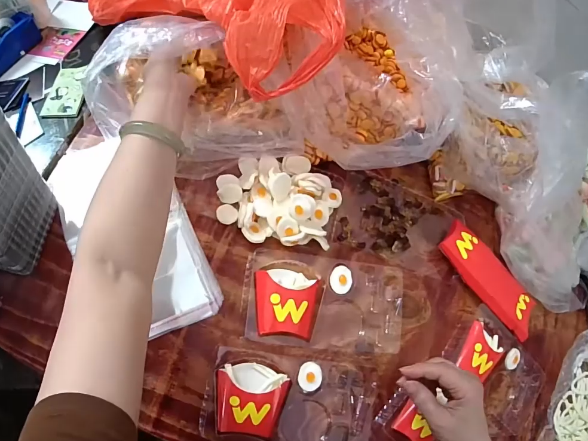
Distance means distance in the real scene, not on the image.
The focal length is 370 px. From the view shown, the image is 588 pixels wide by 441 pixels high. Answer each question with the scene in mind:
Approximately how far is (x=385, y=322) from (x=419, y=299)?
6.7 centimetres

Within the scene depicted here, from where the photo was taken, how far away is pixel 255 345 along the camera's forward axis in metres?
0.417

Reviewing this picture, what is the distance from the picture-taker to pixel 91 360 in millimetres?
199

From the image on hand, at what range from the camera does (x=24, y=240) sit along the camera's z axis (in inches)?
13.55

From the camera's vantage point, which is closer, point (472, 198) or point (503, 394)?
point (503, 394)

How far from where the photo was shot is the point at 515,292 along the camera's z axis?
0.485 m

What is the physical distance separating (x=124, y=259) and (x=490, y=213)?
21.71 inches

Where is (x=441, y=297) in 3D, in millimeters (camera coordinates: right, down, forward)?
(216, 106, 489)

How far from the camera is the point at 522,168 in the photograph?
49.2cm

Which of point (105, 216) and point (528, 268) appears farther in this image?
point (528, 268)

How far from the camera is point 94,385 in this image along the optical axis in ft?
0.618

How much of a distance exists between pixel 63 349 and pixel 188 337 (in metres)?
0.209

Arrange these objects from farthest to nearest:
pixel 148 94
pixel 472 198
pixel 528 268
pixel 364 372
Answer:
1. pixel 472 198
2. pixel 528 268
3. pixel 364 372
4. pixel 148 94

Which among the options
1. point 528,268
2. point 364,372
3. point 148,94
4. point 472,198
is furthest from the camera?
point 472,198

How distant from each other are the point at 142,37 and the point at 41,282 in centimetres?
33.2

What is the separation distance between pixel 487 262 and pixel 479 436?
0.260 meters

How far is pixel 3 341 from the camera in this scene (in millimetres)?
348

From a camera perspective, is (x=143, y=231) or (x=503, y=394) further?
(x=503, y=394)

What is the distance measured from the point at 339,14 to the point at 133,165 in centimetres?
26.0

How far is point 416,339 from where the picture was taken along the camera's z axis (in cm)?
45.5

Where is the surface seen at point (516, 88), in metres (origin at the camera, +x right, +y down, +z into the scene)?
(0.400, -0.236, 0.531)

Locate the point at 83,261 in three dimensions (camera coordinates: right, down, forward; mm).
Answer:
(-168, 32, 259)

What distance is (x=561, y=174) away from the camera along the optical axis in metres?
0.413
